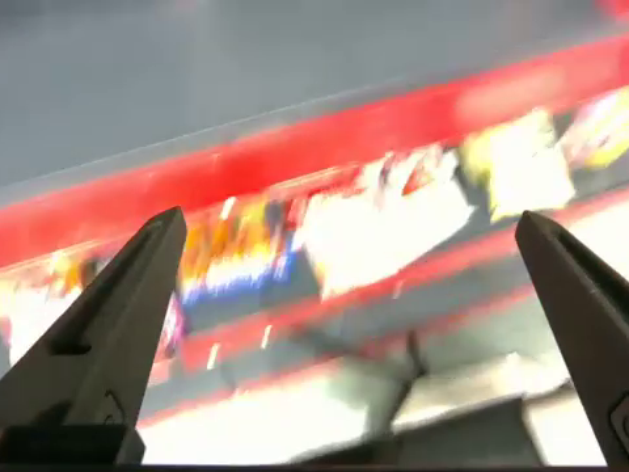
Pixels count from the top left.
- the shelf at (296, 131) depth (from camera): 24.9 cm
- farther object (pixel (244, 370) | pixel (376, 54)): pixel (244, 370)
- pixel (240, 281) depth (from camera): 60.3 cm
